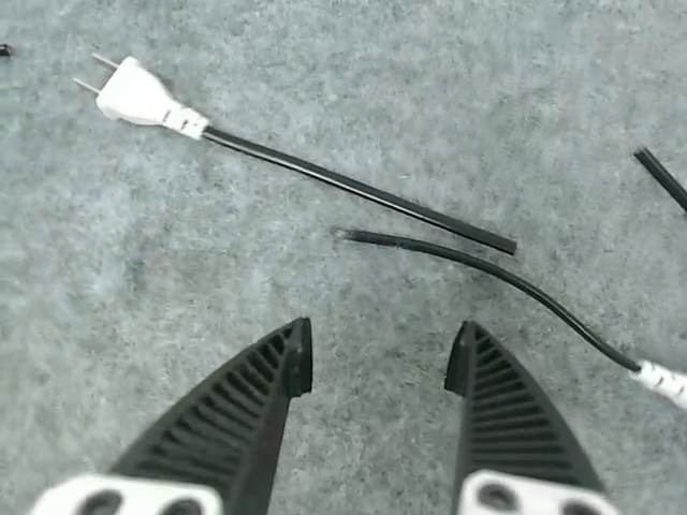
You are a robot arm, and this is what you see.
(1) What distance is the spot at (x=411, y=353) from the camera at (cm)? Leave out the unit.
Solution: 17.8
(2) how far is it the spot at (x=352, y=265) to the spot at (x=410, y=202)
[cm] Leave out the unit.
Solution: 3.5
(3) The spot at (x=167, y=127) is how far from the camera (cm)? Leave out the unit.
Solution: 19.6
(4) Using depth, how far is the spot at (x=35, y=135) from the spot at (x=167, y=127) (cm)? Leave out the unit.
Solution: 5.1
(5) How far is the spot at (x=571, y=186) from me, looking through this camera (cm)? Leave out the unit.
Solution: 20.1
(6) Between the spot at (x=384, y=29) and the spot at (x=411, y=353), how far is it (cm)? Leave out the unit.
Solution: 14.1
